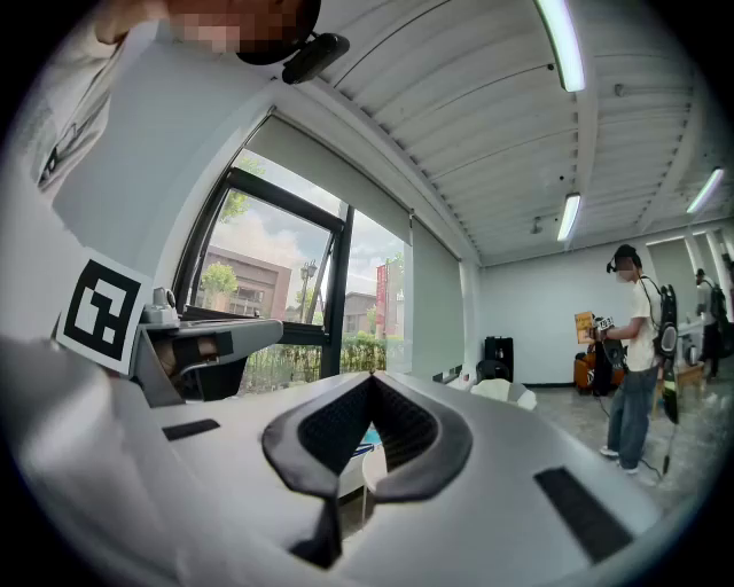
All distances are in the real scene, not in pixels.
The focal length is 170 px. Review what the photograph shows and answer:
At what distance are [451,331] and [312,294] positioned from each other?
6.885 feet

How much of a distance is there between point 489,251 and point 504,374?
98.64 inches

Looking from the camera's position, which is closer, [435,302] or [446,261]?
[435,302]

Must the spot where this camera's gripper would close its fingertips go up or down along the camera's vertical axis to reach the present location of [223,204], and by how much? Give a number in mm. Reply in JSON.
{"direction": "up", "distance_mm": 549}

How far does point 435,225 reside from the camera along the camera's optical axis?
7.243ft

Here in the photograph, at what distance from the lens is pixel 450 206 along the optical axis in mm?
2255

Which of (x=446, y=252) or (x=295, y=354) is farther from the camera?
(x=446, y=252)

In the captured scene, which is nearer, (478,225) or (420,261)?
(420,261)

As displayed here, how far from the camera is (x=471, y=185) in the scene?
179.9cm

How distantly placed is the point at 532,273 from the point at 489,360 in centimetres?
211.4

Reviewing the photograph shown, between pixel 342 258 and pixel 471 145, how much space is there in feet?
5.671

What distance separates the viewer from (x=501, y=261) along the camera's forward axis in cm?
331.8

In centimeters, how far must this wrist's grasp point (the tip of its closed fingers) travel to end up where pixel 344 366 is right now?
116.1

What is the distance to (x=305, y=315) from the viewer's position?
1045 mm

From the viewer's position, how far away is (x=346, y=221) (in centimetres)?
130.0

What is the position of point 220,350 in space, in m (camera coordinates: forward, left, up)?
(0.114, 0.129, -0.052)

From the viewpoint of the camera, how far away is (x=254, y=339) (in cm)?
14.5

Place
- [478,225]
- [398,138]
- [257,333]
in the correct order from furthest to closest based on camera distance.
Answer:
[478,225]
[398,138]
[257,333]

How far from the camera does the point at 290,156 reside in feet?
3.190

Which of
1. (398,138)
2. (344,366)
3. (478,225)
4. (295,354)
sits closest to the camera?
(295,354)

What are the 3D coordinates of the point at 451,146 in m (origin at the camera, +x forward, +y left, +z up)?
(1.357, -0.799, 1.448)

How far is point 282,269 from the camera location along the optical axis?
987mm

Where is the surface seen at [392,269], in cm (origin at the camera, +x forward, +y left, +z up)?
(161.2, -19.5, 18.0)

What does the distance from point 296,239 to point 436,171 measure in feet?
5.676

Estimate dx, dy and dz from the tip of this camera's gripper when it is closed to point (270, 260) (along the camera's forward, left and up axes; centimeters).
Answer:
(83.4, 60.5, 22.3)

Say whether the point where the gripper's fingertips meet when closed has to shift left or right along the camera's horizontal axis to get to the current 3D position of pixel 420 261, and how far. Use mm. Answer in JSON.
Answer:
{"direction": "right", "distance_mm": 571}

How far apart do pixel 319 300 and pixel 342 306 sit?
0.159 meters
